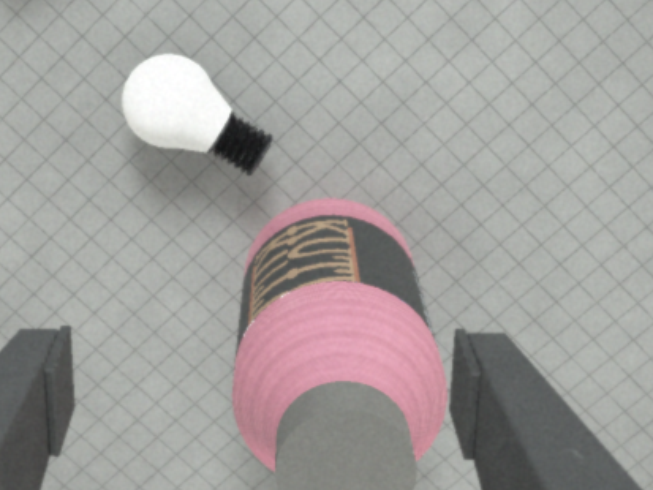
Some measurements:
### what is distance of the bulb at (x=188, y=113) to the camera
Approx. 300 mm

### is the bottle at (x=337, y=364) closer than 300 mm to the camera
Yes

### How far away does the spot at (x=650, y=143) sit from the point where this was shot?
Approx. 332 mm

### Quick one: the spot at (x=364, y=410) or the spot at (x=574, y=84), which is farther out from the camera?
The spot at (x=574, y=84)

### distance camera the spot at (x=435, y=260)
Approx. 343 mm

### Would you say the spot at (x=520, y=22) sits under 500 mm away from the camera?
Yes

